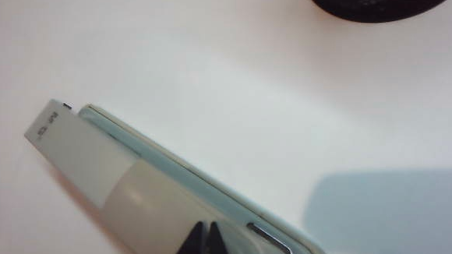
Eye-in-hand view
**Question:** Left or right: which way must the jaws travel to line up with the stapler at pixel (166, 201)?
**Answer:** Left.

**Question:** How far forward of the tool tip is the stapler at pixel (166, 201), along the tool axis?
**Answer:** 1.9 cm.

